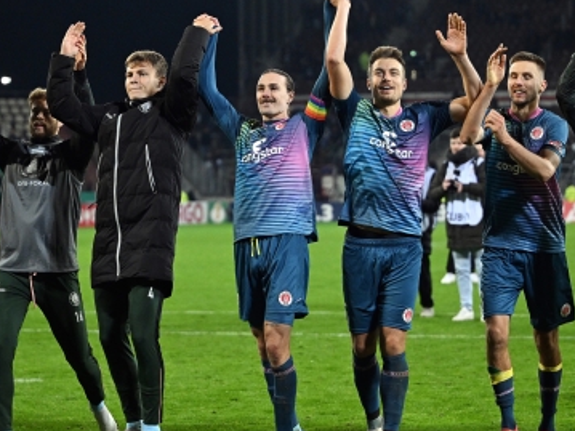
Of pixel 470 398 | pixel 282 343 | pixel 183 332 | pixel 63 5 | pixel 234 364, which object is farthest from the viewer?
pixel 63 5

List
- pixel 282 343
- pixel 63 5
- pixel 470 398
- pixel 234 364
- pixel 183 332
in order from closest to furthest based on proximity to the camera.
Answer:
1. pixel 282 343
2. pixel 470 398
3. pixel 234 364
4. pixel 183 332
5. pixel 63 5

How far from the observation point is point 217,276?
2381cm

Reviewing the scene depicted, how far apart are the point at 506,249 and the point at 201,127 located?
148 ft

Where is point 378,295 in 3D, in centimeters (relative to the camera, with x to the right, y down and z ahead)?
(52, 46, 807)

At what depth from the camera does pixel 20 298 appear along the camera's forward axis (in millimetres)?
8580

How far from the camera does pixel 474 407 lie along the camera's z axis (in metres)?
10.2

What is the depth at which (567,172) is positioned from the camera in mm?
45965

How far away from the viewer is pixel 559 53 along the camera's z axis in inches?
1953

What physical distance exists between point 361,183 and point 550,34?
44.1m

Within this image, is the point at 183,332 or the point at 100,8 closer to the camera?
the point at 183,332

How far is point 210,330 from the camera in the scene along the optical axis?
15748 mm

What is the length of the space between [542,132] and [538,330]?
3.91ft

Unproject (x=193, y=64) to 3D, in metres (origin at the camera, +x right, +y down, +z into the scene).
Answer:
(-0.55, -0.88, 8.20)

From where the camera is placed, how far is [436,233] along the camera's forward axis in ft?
122

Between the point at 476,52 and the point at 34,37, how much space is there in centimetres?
1678

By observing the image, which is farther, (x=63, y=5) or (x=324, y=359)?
(x=63, y=5)

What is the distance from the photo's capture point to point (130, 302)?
8.12 m

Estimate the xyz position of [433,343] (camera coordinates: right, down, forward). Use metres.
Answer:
(1.48, 1.30, 14.32)

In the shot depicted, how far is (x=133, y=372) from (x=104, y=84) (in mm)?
42234

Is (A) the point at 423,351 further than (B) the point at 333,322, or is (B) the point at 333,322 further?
(B) the point at 333,322

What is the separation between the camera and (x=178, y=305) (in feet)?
62.1

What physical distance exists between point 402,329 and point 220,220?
133 ft
